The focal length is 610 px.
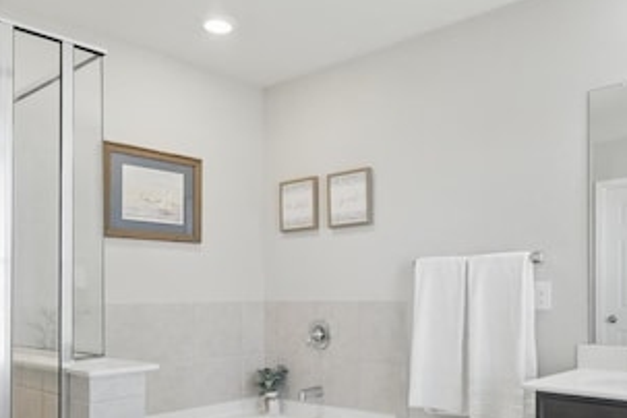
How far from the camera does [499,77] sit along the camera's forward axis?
9.56 ft

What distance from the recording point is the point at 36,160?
2.10 m

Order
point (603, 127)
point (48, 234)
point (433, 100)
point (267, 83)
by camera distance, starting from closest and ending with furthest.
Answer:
point (48, 234), point (603, 127), point (433, 100), point (267, 83)

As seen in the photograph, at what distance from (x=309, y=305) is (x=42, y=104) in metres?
1.92

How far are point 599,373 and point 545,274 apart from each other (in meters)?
0.50

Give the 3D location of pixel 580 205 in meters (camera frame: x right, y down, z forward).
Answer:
(1.16, -0.01, 2.56)

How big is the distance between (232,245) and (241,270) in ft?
0.53

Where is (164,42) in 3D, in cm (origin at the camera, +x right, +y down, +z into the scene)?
(-77, -85, 339)

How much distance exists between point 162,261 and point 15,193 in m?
1.41

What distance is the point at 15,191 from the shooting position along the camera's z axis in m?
2.02

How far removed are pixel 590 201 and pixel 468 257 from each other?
0.60 m

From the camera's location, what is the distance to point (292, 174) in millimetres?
3800

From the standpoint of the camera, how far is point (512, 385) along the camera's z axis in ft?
8.41

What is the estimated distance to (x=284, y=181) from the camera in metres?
3.84

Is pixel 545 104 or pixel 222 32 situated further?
pixel 222 32

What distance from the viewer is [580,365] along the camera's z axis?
244 centimetres

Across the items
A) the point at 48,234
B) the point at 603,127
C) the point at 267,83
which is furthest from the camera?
the point at 267,83

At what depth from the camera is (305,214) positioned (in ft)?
12.0

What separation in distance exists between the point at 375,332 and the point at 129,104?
1.78m

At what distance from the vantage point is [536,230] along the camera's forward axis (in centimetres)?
269

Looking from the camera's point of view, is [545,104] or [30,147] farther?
[545,104]

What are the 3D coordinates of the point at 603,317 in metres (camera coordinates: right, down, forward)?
(1.22, 0.46, 2.43)

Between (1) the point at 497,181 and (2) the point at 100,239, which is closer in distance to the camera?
(2) the point at 100,239
